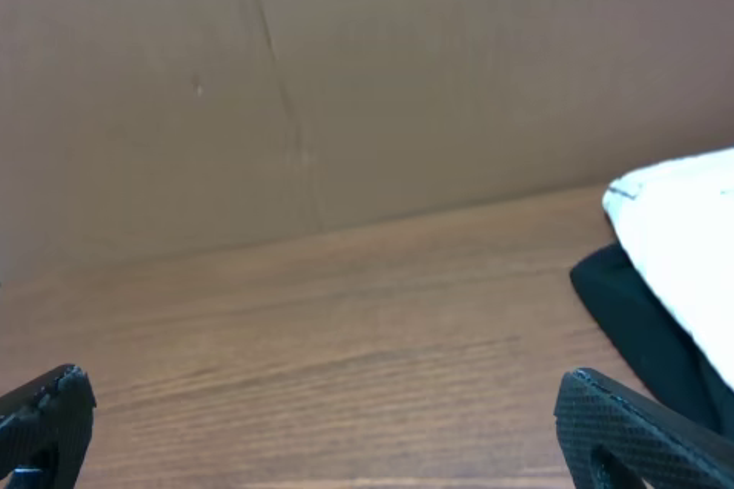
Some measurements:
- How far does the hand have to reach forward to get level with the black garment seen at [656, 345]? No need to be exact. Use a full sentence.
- The fingertips would draw even with the black garment after a forward move of 19cm.
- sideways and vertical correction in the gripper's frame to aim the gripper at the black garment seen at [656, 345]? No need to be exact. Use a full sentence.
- The sideways and vertical offset from the gripper's axis to the black garment seen at [656, 345] is 22cm right and 15cm down.
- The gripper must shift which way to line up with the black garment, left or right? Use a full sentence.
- Relative to the end effector, the black garment falls on the right.
